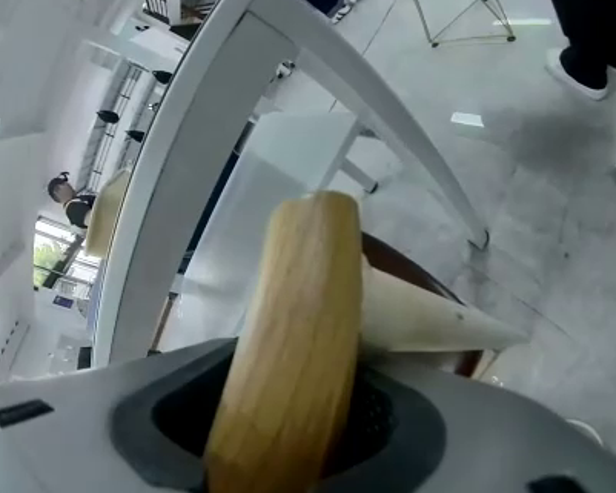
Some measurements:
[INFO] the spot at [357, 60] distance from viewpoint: 20 centimeters
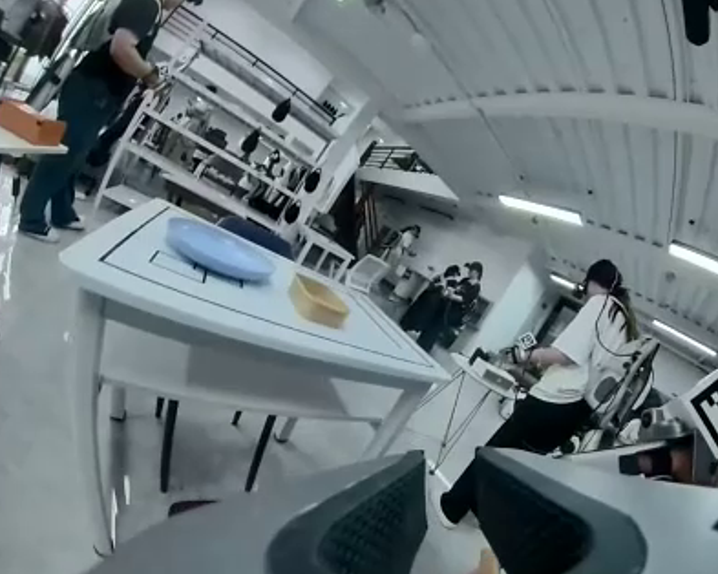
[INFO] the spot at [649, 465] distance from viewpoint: 11 centimeters
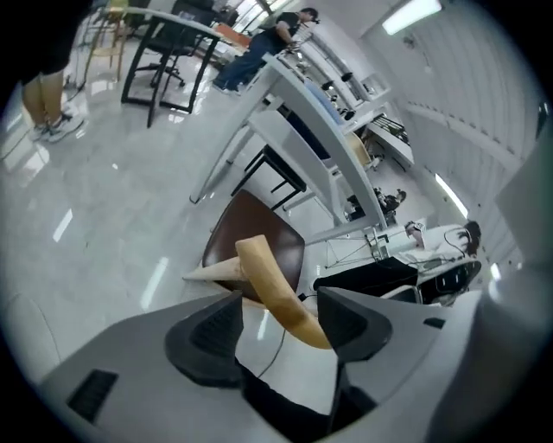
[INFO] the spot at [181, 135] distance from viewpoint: 74 centimeters
